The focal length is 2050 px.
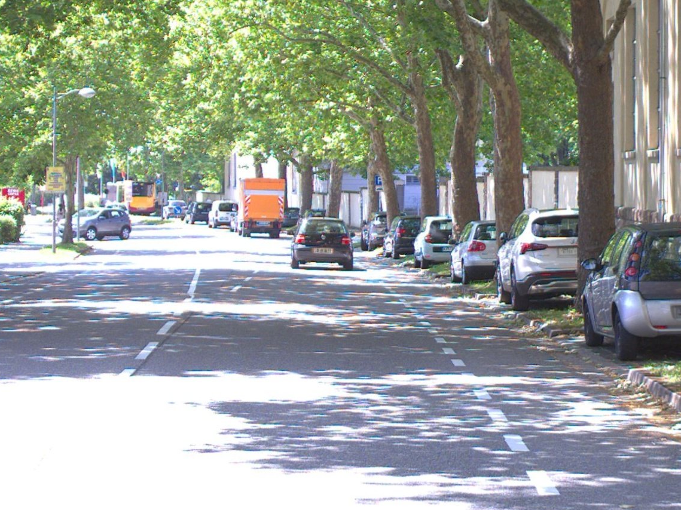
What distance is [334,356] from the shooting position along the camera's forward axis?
2277 cm

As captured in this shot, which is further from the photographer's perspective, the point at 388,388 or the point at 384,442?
the point at 388,388

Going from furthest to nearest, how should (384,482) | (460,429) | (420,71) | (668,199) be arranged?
1. (420,71)
2. (668,199)
3. (460,429)
4. (384,482)

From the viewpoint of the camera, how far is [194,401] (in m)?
17.2

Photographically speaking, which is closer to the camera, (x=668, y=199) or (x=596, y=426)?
(x=596, y=426)

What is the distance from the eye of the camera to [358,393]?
1817 cm

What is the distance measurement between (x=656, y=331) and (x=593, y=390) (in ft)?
10.6

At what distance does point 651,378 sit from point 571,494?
7.45 meters

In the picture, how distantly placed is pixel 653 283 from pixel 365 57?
4185 centimetres

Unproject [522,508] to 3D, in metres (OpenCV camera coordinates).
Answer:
(0.99, 1.36, 11.06)

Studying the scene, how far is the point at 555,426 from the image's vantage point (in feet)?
50.2

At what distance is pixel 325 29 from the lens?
68.6m

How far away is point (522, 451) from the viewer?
13.7 metres

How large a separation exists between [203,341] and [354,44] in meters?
39.7

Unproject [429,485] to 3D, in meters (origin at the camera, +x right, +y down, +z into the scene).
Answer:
(0.52, 1.33, 11.87)

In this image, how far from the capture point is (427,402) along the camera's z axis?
17438 mm

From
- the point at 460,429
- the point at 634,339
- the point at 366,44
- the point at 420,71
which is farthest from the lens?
the point at 420,71

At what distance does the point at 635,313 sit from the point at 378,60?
4210cm

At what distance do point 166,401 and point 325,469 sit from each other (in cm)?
461

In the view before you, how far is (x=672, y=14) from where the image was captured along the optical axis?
42.9 metres

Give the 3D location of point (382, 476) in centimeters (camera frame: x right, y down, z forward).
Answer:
(26, 133, 1242)

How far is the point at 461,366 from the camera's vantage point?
70.3 ft
